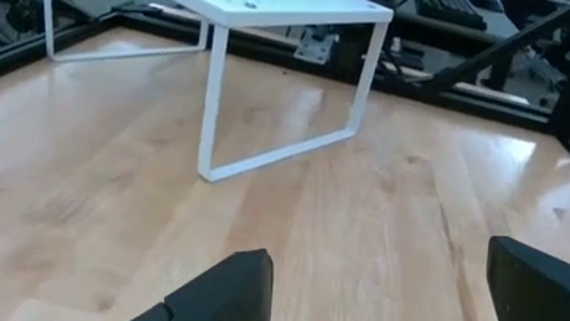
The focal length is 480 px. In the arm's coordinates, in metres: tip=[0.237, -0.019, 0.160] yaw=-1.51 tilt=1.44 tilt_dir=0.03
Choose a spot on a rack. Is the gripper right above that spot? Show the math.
Rack: pixel (273, 2)
Going straight down, the gripper lands: below the image
Gap right in the image ≈ -0.061 m
Gap up in the image ≈ 0.346 m
Image right, in the arm's axes = (cos(yaw), sin(yaw)) = (cos(-1.51), sin(-1.51)) = (0.061, -0.998)
Image up, in the arm's axes = (-sin(yaw), cos(yaw)) = (0.998, 0.061)
Move = gap right * image right + gap up * image up = -0.061 * (0.061, -0.998) + 0.346 * (0.998, 0.061) = (0.342, 0.082) m
New position = tip + move = (0.237, -0.019) + (0.342, 0.082) = (0.579, 0.063) m
Length of the move = sqrt(0.342^2 + 0.082^2) = 0.352 m
Lined up (within 0.02 m)? 0.352 >= 0.02, so no
